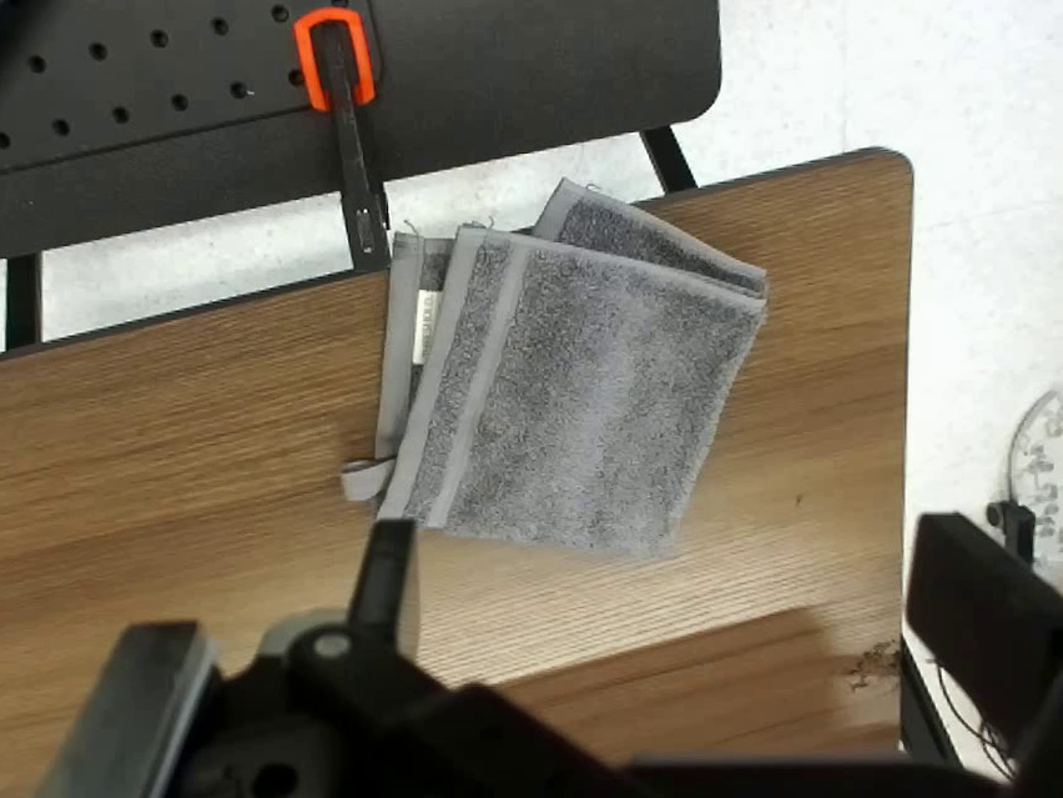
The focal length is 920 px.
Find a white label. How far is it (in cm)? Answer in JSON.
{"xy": [428, 304], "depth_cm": 45.5}
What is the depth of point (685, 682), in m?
0.603
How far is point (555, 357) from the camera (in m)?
0.452
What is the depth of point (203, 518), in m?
0.501
